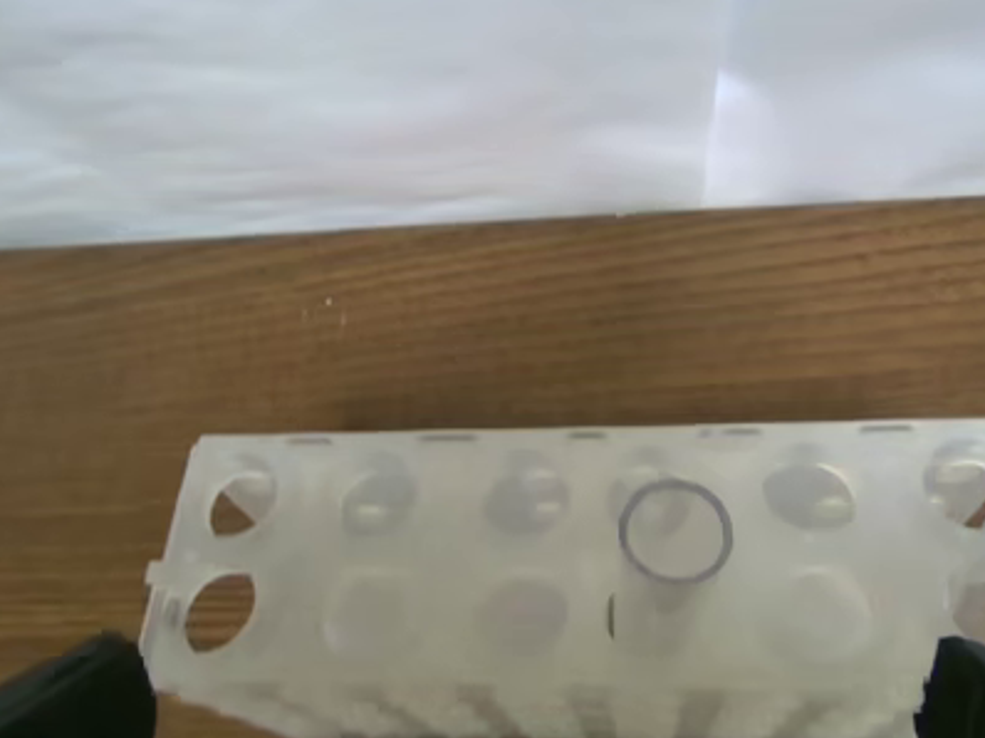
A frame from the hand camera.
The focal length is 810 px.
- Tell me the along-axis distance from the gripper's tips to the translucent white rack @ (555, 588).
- About 5.0 centimeters along the axis.
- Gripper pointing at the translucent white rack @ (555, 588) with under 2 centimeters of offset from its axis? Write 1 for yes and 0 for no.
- 0
